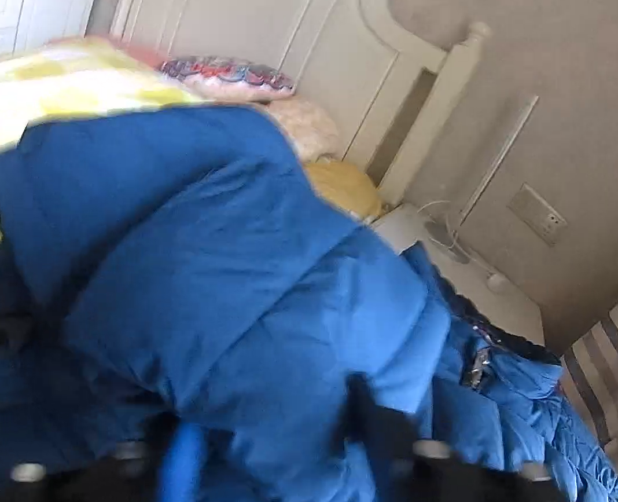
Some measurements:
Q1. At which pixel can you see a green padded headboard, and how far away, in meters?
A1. I'd need a view that shows the green padded headboard, and this one doesn't.

